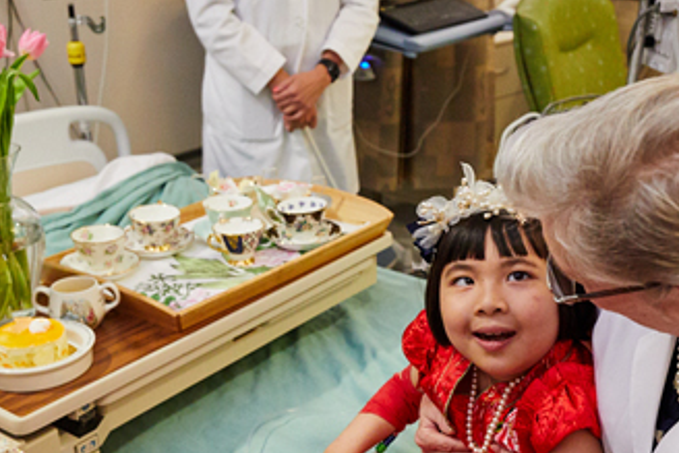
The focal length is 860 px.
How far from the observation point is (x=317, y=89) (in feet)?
9.12

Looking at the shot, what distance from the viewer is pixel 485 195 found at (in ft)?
3.84

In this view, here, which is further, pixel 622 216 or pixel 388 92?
pixel 388 92

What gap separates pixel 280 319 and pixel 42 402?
21.4 inches

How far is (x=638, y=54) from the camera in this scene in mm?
2166

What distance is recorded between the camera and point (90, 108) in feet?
8.02

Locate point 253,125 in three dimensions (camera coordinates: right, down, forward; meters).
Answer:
(-0.28, -0.32, 2.78)

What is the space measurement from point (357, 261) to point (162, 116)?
72.4 inches

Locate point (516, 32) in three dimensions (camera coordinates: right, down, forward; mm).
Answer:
(558, -610, 2821)

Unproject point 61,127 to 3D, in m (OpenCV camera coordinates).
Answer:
(-0.80, -0.28, 2.49)

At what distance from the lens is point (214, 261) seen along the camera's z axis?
1651mm

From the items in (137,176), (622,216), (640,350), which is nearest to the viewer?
(622,216)

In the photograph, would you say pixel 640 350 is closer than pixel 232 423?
Yes

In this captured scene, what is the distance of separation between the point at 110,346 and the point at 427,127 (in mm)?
2679

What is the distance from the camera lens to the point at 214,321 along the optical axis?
1482 mm

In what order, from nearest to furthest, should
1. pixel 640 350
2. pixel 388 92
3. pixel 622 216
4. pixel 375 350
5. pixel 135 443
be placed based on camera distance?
pixel 622 216 < pixel 640 350 < pixel 135 443 < pixel 375 350 < pixel 388 92

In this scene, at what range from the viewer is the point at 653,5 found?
6.73 ft

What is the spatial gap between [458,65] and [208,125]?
4.47 ft

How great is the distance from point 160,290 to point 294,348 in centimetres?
38

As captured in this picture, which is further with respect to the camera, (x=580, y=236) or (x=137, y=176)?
(x=137, y=176)

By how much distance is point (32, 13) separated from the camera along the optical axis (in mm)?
2928

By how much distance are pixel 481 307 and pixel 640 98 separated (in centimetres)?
37

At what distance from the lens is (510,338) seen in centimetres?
111
